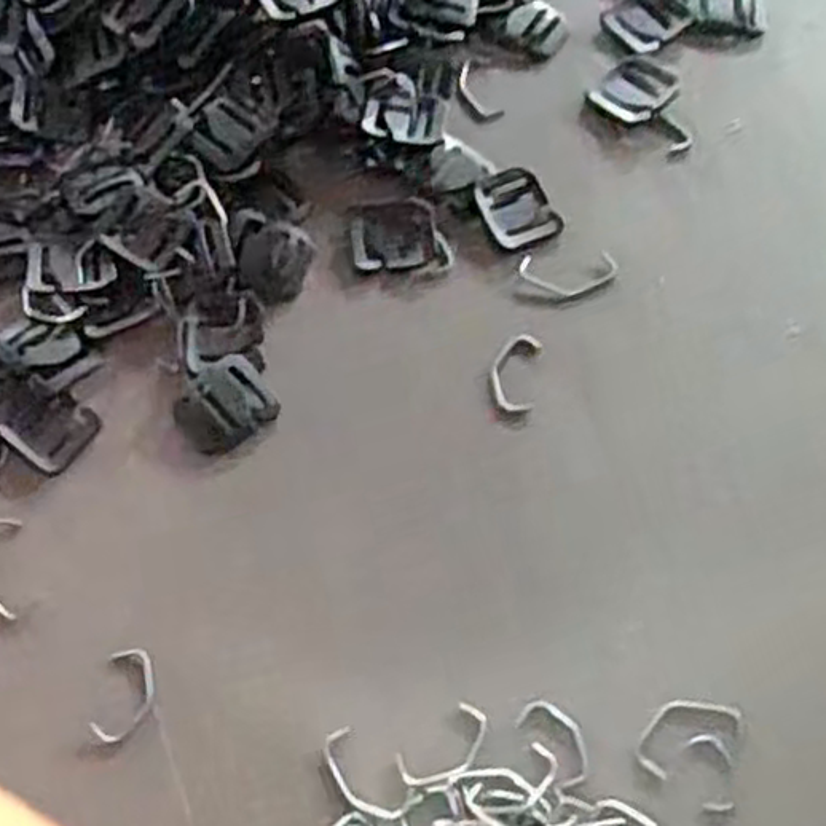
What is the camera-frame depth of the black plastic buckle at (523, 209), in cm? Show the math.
Edges: (496, 172), (535, 245)
Real span across the line of sight ~ 3.4 cm
Span in the image = sqrt((535 - 496)**2 + (245 - 172)**2) = 83 px
Focal length ~ 1130 px
Distance from the camera = focal length * real span / span in the image = 1130 * 3.4 / 83 = 46.3 cm
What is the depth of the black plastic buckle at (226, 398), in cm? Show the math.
Edges: (177, 426), (261, 371)
Real span across the line of sight ~ 3.8 cm
Span in the image = sqrt((261 - 177)**2 + (426 - 371)**2) = 100 px
Distance from the camera = focal length * real span / span in the image = 1130 * 3.8 / 100 = 42.9 cm
